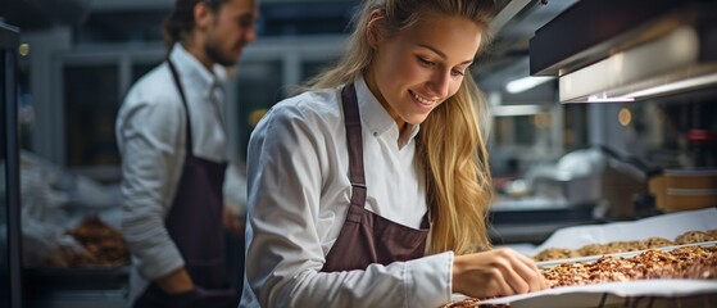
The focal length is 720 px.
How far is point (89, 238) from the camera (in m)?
3.125
